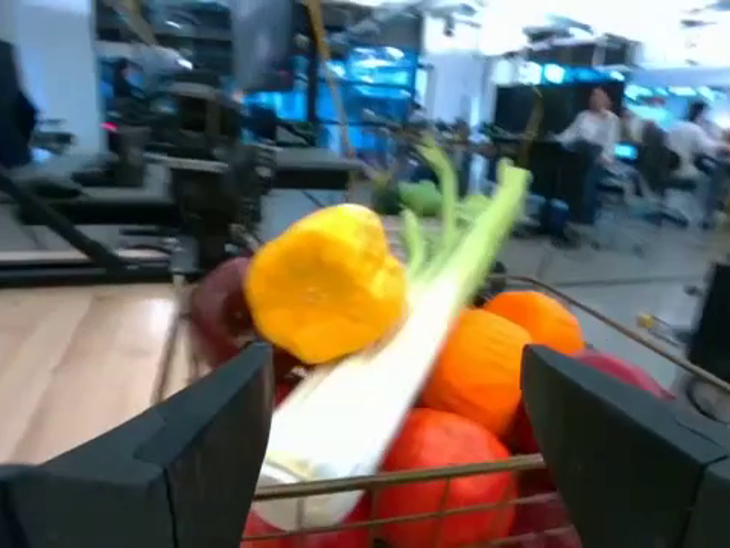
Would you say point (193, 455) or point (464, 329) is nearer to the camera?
point (193, 455)

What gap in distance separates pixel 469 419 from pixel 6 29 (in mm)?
5377

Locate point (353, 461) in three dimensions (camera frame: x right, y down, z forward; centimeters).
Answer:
(-0.5, 7.5, 19.5)

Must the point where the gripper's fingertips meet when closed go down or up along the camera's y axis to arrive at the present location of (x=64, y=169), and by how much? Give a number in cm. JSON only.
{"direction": "up", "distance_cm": 23.3}

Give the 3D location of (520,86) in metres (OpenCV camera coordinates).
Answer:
(1.488, -1.794, 4.715)

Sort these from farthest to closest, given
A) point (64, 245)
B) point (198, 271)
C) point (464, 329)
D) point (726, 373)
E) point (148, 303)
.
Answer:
1. point (726, 373)
2. point (64, 245)
3. point (198, 271)
4. point (148, 303)
5. point (464, 329)

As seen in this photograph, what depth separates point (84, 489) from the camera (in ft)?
0.140

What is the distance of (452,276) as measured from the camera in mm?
304

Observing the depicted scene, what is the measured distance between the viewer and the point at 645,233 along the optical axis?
15.885 ft

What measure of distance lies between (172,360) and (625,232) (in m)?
5.161

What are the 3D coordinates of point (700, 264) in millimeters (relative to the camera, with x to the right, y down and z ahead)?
(2948, -86, 4332)

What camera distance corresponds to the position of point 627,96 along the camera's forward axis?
15.026 feet

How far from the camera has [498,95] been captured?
192.19 inches

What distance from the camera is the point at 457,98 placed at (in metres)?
5.051

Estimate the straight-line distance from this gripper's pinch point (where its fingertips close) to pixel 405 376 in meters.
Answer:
0.128

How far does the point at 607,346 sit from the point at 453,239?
2624 millimetres

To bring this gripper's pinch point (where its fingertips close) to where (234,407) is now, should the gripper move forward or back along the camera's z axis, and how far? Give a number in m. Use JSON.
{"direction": "back", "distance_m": 0.031}

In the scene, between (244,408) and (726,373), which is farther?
(726,373)

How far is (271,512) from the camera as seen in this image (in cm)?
18.7

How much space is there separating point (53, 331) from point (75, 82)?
4646mm

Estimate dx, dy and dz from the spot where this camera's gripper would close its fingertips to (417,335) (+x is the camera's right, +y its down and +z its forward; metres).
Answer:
(0.018, 0.013, 0.147)

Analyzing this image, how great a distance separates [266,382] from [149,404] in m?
0.395

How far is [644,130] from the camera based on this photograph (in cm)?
456.6

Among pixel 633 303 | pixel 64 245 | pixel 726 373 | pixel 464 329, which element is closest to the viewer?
pixel 464 329

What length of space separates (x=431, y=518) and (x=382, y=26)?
5339 mm

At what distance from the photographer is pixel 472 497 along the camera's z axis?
216 millimetres

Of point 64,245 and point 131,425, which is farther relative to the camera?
point 64,245
